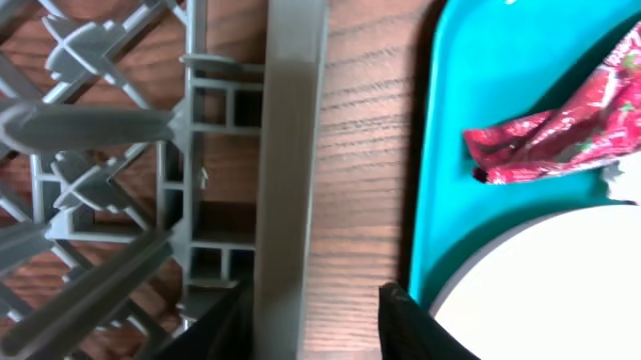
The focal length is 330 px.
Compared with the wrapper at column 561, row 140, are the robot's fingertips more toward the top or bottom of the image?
bottom
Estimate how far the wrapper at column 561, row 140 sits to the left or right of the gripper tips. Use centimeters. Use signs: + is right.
10.5
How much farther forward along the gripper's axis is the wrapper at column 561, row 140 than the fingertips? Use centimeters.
6.3
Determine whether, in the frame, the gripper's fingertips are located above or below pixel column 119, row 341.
above
